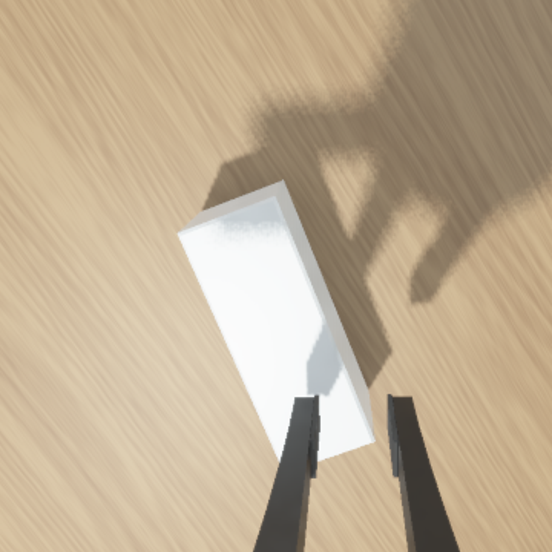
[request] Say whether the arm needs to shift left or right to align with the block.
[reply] left
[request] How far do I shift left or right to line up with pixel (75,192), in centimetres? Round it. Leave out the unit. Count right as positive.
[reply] -10
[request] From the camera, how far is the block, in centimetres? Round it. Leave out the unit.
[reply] 18
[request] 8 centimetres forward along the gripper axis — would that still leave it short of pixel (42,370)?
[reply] no
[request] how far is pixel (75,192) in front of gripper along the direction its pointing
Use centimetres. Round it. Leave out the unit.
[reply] 4
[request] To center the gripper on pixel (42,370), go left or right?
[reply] left
